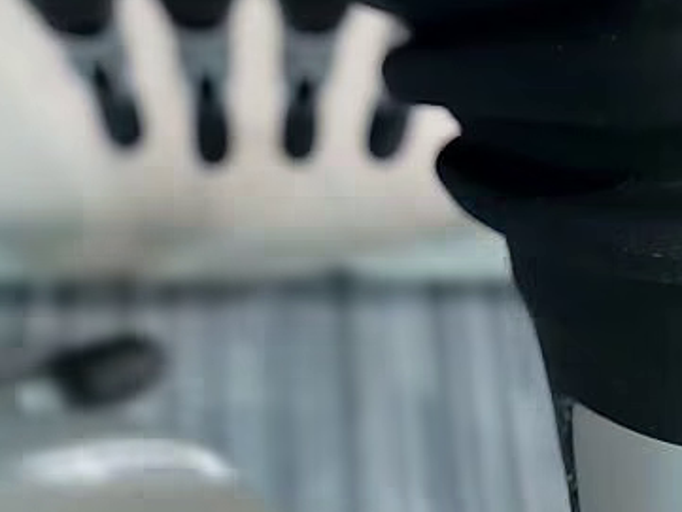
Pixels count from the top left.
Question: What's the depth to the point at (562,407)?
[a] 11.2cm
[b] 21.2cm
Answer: [a] 11.2cm

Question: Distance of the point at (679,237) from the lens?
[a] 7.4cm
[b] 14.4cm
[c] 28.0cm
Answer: [a] 7.4cm

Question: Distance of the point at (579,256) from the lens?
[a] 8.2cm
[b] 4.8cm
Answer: [a] 8.2cm

